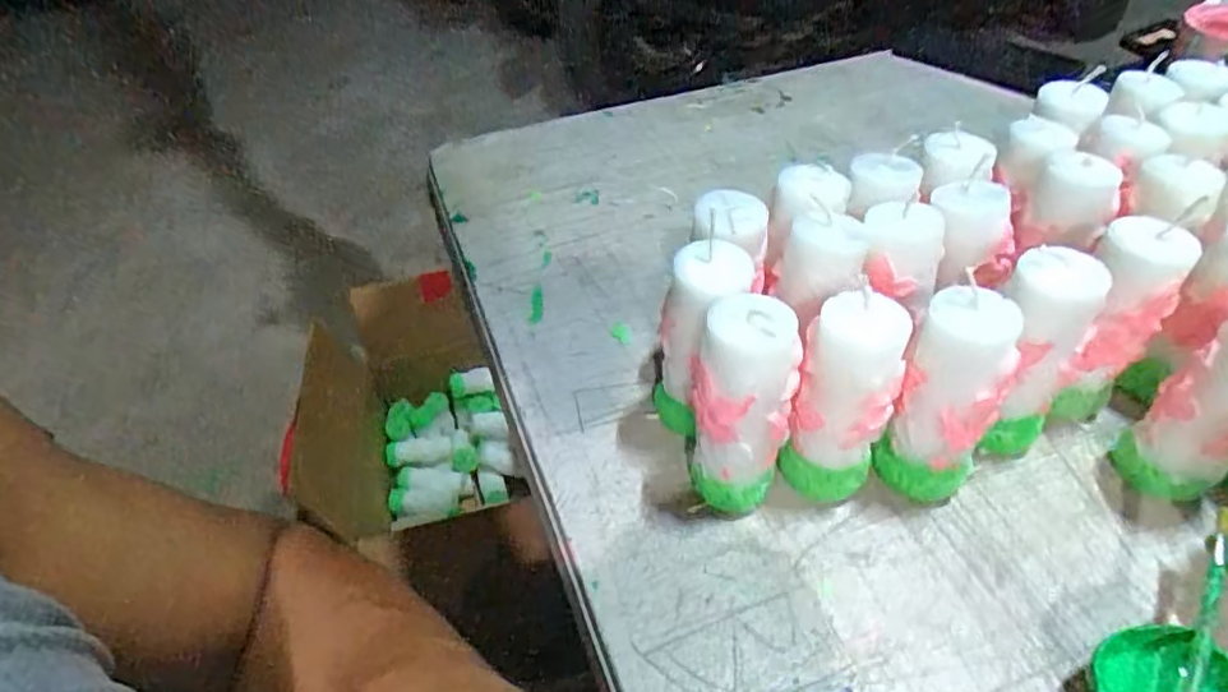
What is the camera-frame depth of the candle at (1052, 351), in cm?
33.6
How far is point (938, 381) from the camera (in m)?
0.303
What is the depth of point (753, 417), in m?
0.302
